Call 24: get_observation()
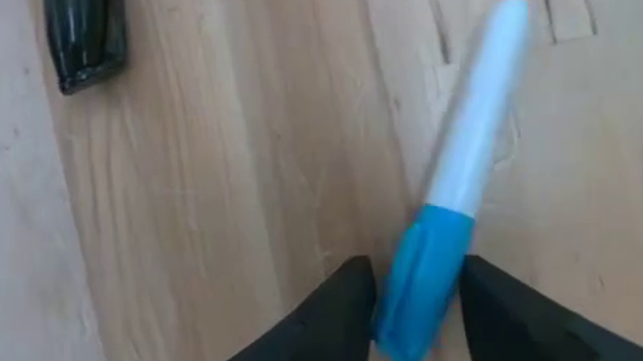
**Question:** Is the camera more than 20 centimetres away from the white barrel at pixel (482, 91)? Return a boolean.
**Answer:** False

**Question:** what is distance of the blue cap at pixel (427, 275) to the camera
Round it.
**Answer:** 9 centimetres

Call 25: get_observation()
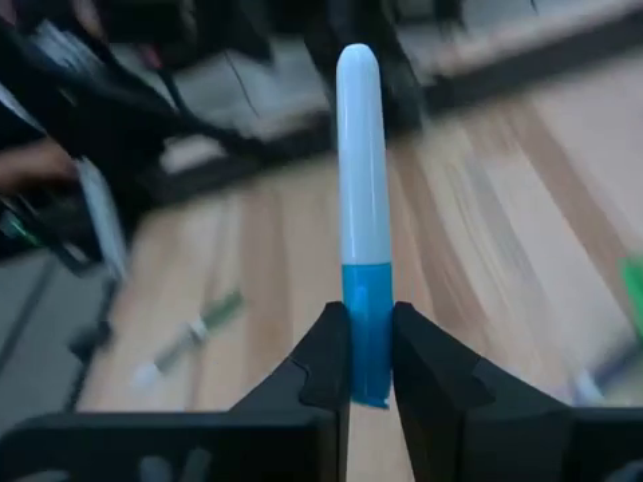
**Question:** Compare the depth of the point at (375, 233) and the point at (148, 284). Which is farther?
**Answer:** The point at (148, 284)

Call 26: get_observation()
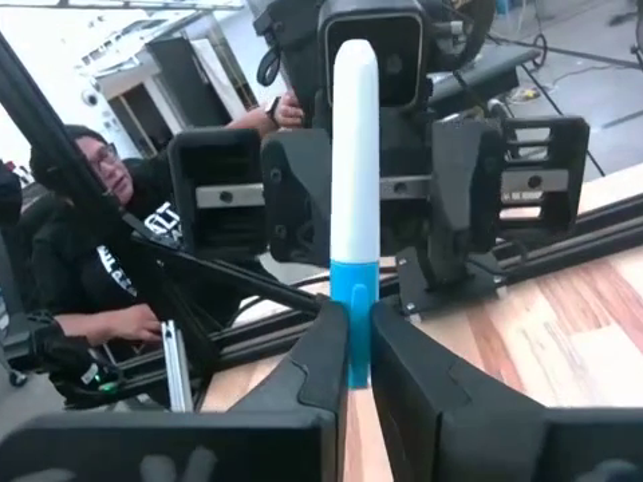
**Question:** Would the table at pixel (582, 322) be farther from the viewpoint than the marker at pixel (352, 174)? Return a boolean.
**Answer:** True

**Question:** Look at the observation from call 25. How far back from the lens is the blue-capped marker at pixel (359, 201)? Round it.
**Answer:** 10 centimetres

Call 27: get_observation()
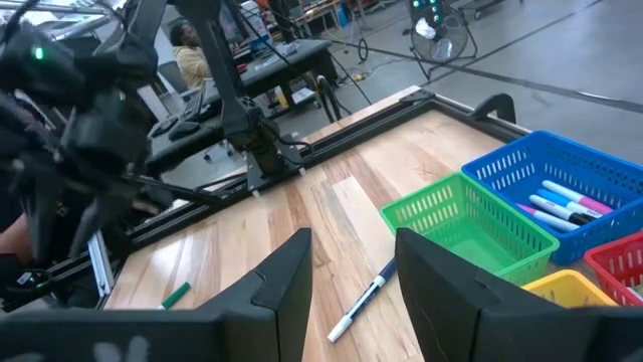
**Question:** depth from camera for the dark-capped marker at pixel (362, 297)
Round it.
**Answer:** 36 centimetres

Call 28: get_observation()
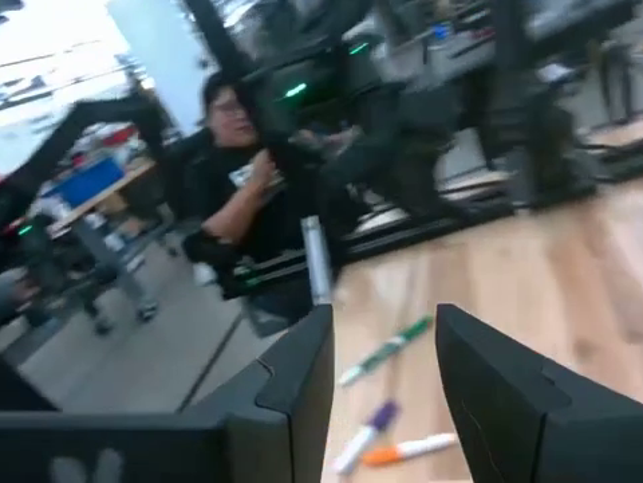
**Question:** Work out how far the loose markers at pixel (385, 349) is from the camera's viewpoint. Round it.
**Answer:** 52 centimetres

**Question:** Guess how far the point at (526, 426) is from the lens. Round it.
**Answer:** 6 centimetres

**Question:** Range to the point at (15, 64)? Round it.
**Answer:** 467 centimetres

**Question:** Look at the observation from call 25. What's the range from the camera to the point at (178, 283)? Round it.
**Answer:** 50 centimetres

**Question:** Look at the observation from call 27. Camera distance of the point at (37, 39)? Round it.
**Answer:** 31 centimetres

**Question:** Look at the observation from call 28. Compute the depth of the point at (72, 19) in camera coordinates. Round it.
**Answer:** 467 centimetres

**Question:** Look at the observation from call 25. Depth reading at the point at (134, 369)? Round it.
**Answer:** 44 centimetres

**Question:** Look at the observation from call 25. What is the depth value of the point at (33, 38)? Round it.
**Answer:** 47 centimetres

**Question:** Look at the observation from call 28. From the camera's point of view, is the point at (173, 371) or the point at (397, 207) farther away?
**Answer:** The point at (173, 371)

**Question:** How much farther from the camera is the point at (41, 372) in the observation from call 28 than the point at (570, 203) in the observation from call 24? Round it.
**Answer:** 341 centimetres

